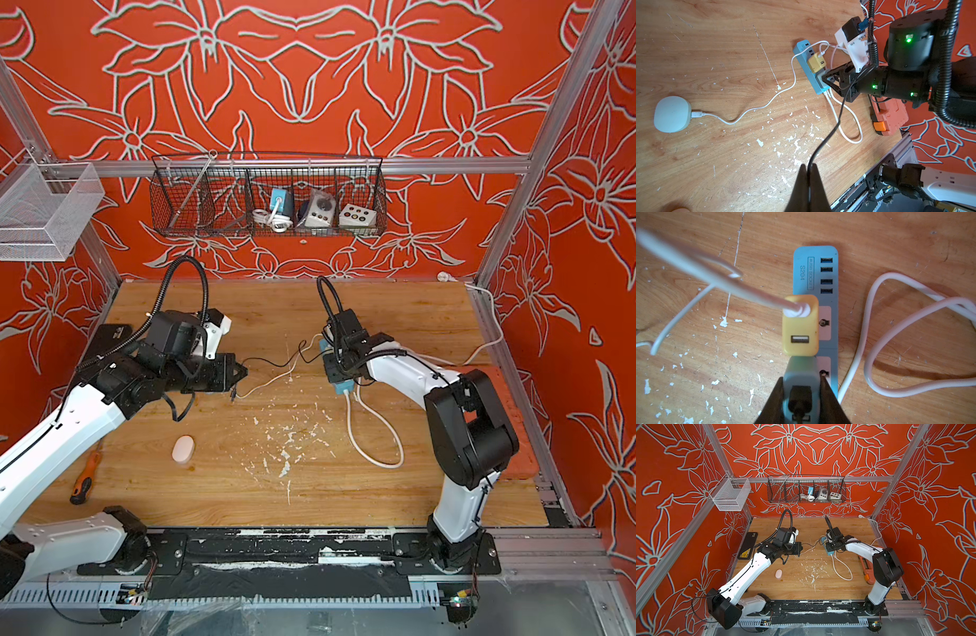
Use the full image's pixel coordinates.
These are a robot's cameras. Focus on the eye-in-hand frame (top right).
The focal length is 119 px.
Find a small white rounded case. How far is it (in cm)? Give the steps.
Position in the image: (672, 113)
Opposite edges: (670, 132), (674, 96)
Span in pixels = sqrt((674 - 670)^2 + (132 - 96)^2) = 36 px
True span: about 5.9 cm
Depth = focal length * true span / span in pixels = 119 * 5.9 / 36 = 19.5 cm
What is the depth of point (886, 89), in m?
0.222
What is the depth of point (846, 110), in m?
0.440
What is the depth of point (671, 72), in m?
0.230
